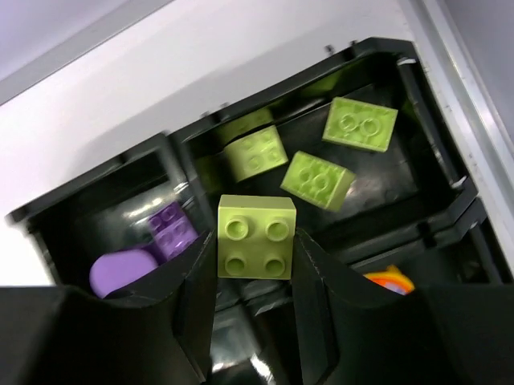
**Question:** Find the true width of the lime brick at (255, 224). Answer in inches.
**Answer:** Roughly 1.2 in

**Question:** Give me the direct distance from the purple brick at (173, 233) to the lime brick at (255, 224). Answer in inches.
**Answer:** Roughly 5.8 in

